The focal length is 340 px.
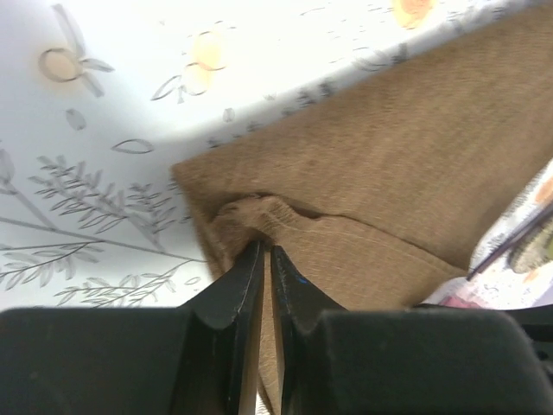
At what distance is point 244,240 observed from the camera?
5.49 inches

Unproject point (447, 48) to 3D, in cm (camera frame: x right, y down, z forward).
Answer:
(7.6, -6.9, 14.4)

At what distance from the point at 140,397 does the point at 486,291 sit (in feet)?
1.71

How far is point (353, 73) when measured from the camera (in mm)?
137

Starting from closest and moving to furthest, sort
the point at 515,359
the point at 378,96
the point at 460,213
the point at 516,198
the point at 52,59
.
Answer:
the point at 515,359
the point at 52,59
the point at 378,96
the point at 460,213
the point at 516,198

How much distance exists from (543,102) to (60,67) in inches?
10.72

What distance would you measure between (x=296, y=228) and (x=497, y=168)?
7.40 inches

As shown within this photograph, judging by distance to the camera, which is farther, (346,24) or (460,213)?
(460,213)

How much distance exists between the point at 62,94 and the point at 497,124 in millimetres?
226

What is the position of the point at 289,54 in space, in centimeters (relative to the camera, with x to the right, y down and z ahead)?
(0.7, -5.5, 11.9)

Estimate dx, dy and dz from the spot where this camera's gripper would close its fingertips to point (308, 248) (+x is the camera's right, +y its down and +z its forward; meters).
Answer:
(0.021, 0.001, 0.021)

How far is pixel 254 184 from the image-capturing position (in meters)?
0.13

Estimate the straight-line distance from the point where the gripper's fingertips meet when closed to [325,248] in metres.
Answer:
0.04

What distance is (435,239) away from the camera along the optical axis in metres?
0.27

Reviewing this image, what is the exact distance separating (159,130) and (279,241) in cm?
7.1

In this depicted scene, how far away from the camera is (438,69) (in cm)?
14.2

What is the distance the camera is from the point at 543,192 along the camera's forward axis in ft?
1.13

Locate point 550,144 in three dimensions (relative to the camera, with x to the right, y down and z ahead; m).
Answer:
(0.232, -0.054, 0.277)

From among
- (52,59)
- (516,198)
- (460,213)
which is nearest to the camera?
(52,59)

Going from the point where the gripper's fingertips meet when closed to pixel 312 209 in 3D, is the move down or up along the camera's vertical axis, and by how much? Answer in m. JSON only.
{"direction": "up", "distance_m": 0.018}

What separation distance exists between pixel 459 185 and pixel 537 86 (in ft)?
0.24

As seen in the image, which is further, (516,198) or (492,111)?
(516,198)

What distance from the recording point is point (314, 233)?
0.542 feet

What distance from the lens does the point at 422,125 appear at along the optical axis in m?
0.16

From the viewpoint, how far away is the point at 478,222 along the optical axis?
0.29m

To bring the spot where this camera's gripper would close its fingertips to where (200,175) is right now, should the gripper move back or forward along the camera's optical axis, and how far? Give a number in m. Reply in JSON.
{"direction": "back", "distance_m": 0.032}

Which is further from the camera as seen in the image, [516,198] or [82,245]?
[516,198]
